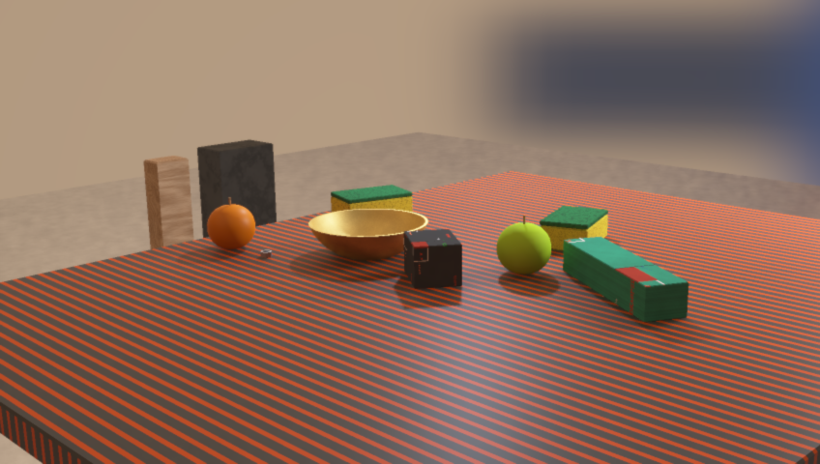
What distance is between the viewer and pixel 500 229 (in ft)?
4.399

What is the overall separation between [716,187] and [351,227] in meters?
4.574

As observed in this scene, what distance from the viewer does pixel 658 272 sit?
1.009m

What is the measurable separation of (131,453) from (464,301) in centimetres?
42.6

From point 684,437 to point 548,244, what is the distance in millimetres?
416

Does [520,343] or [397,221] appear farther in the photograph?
[397,221]

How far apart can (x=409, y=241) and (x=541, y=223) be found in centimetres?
20.9

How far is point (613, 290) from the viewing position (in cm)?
102.9

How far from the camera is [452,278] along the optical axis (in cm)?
109.2

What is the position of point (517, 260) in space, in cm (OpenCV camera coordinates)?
(11.9, 3.2, 111.1)

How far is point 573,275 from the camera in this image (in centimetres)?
112.0

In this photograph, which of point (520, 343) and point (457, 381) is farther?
point (520, 343)

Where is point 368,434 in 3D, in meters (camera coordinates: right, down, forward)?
(-0.030, 0.150, 0.742)

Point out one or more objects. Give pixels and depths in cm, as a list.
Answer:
- bowl (366, 227): 128.4 cm

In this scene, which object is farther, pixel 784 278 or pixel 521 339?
pixel 784 278

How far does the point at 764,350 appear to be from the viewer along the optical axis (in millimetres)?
896

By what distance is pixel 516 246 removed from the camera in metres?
1.108

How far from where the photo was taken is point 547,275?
3.705 ft
